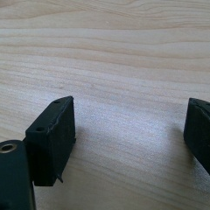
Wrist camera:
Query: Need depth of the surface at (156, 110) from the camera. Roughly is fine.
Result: It's 11 cm away.
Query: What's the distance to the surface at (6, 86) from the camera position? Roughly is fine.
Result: The camera is 13 cm from the surface at (6, 86).
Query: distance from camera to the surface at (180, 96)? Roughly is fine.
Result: About 12 cm from the camera.
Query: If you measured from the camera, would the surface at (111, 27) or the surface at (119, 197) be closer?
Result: Going with the surface at (119, 197).
